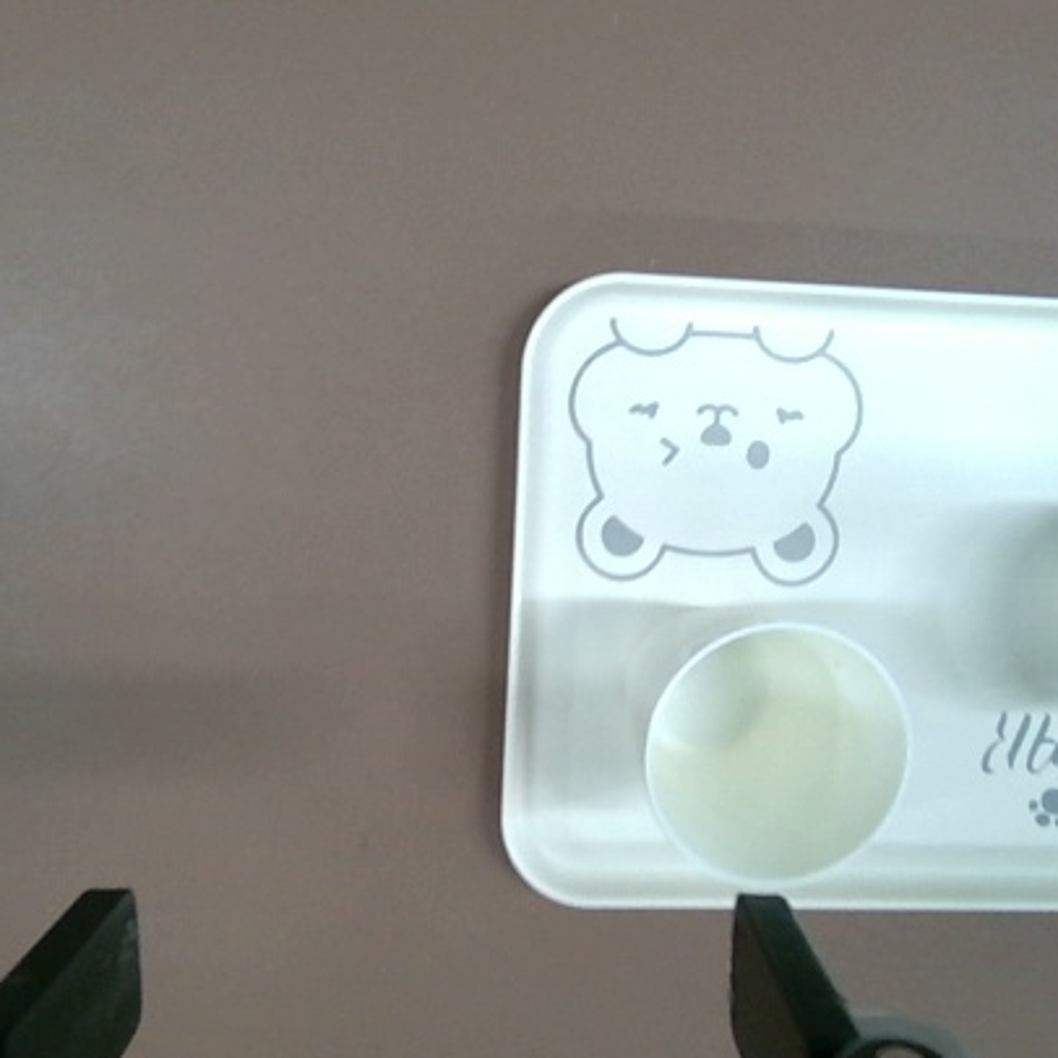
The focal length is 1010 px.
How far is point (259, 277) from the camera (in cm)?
34.0
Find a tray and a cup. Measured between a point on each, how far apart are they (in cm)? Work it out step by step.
Tray: pixel (915, 465), depth ~ 36.0 cm
Cup: pixel (770, 723), depth ~ 36.6 cm
Gap across the image ~ 10.6 cm
Depth gap = 36.6 - 36.0 = 0.6 cm
Distance = sqrt(gap across the image**2 + depth gap**2) = sqrt(10.6**2 + 0.6**2) = 10.6 cm
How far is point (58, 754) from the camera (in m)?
0.357
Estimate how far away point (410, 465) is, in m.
0.351
